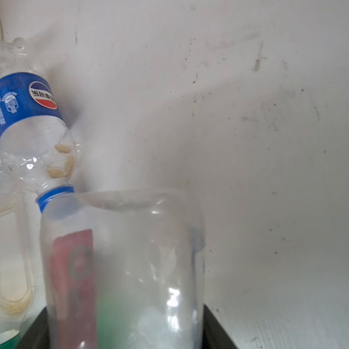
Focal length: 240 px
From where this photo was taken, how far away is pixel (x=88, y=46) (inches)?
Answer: 9.1 in.
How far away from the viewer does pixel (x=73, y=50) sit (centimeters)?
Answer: 23.2 cm.
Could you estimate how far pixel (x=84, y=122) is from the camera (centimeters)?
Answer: 21.6 cm.
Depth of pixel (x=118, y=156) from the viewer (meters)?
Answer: 0.206 m.
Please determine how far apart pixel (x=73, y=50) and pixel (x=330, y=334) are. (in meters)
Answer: 0.295 m.
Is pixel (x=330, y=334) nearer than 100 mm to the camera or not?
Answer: Nope.
